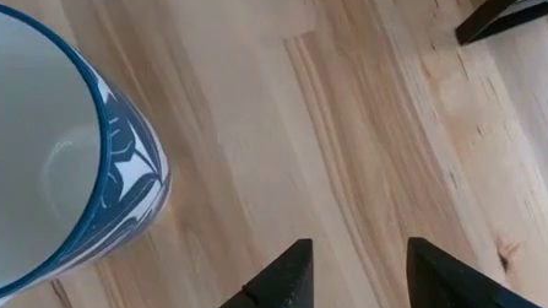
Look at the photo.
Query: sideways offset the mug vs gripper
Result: Left by 15.5 cm.
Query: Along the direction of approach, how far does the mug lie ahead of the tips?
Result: 9.8 cm.
